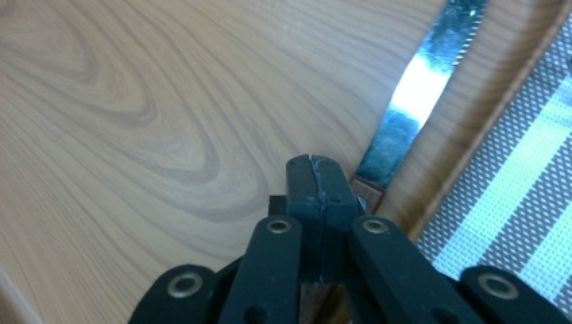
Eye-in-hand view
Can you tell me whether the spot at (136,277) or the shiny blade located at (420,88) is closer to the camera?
the shiny blade located at (420,88)
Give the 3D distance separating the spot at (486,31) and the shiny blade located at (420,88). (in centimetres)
3.9 cm
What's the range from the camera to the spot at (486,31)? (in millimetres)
112 mm
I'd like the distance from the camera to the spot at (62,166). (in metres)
0.155 m
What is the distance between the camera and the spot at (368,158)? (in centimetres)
9.4 cm
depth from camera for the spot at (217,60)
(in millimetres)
141 mm
